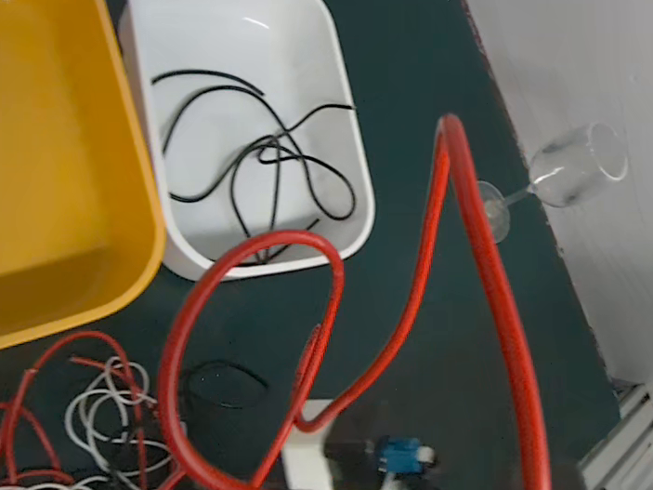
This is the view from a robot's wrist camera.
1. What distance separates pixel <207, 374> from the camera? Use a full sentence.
The depth of pixel <207, 374> is 509 mm.
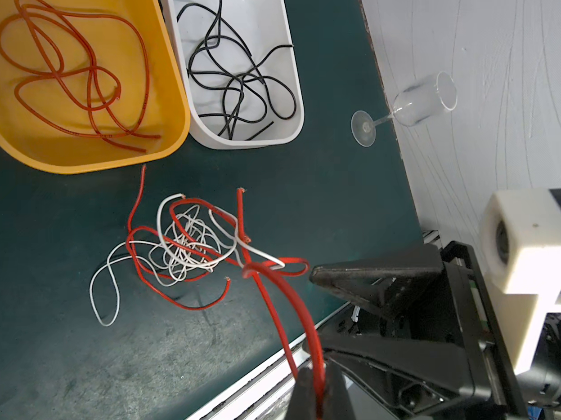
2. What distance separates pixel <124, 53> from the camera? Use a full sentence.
The depth of pixel <124, 53> is 382 mm.
